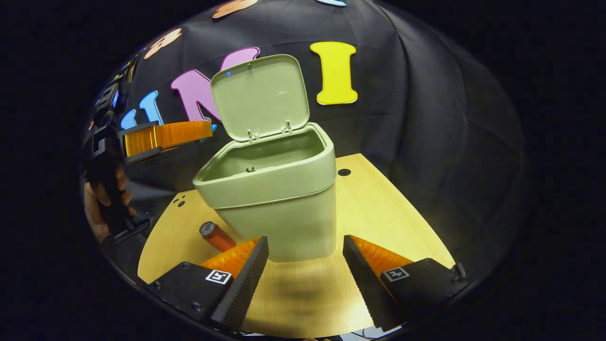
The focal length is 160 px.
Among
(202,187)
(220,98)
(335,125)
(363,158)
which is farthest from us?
(363,158)

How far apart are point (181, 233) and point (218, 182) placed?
577 millimetres

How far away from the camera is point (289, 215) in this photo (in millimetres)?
196

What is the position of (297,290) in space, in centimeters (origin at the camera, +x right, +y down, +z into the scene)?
(-1.1, 27.9, 23.4)

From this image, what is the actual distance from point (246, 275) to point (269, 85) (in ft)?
1.106

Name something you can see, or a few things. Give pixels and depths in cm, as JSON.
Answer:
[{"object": "lid", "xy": [260, 95], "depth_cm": 26.6}, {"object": "can", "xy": [217, 236], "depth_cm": 31.4}, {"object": "bin", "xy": [279, 209], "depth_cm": 18.7}, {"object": "table", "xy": [388, 212], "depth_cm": 37.2}]

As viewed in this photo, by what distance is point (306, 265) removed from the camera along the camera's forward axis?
0.291m

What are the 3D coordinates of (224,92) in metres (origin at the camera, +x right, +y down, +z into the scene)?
(-0.167, -0.202, 0.246)

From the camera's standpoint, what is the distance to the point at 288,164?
0.159 meters

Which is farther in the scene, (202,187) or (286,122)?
(286,122)

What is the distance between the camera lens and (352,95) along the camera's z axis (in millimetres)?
469

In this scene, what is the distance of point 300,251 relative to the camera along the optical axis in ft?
0.880

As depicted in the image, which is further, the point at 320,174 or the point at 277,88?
the point at 277,88

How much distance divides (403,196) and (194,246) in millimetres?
746

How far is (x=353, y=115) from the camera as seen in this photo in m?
0.532

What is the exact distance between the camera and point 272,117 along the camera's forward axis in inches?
11.85

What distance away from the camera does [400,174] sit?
2.163 ft

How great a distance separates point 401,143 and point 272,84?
63.5cm
